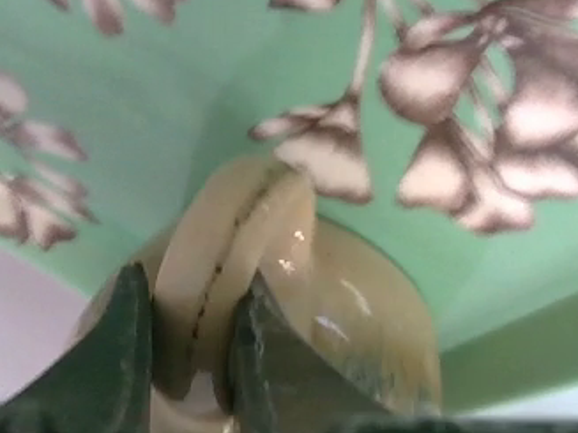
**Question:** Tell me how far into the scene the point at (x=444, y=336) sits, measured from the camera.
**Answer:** Around 21.0 centimeters.

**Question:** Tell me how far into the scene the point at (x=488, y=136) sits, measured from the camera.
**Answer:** Around 13.6 centimeters.

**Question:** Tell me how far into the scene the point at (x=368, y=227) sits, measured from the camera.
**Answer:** Around 17.7 centimeters.

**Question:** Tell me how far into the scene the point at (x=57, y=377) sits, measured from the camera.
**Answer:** Around 8.5 centimeters.

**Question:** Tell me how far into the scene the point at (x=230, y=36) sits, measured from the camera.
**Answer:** Around 14.0 centimeters.

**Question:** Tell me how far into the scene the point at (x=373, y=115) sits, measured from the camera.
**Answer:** Around 14.3 centimeters.

